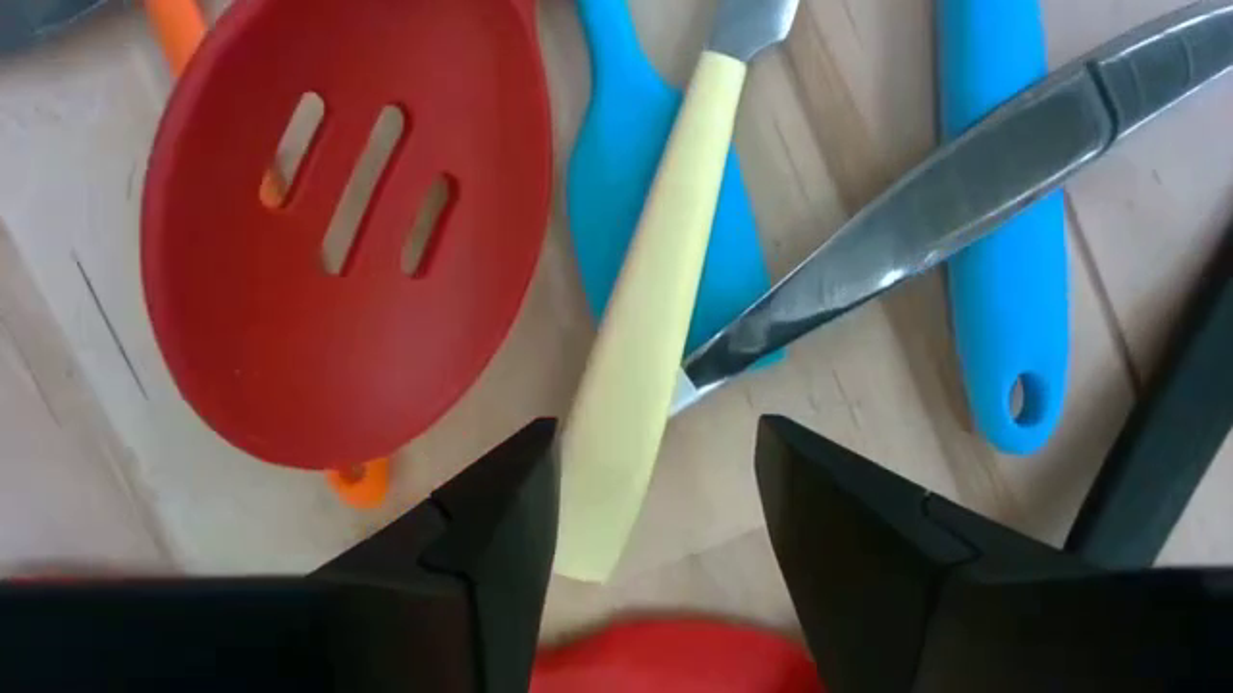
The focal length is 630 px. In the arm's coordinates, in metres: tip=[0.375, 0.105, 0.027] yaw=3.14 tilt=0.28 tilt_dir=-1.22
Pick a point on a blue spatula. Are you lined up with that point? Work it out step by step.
Blue spatula: pixel (627, 214)
Where the gripper would land: (675, 427)
Gap right in the picture: about -0.011 m
Gap up in the picture: about 0.045 m
Picture right, in the arm's axes = (cos(yaw), sin(yaw)) = (cos(3.14), sin(3.14)) = (-1.000, 0.002)
Picture up, in the arm's axes = (-sin(yaw), cos(yaw)) = (-0.002, -1.000)
Move = gap right * picture right + gap up * picture up = -0.011 * (-1.000, 0.002) + 0.045 * (-0.002, -1.000) = (0.011, -0.045) m
New position = tip + move = (0.375, 0.105) + (0.011, -0.045) = (0.386, 0.060) m
Distance to move = sqrt(0.011^2 + (-0.045)^2) = 0.046 m
Lined up (within 0.02 m)? 0.046 >= 0.02, so no
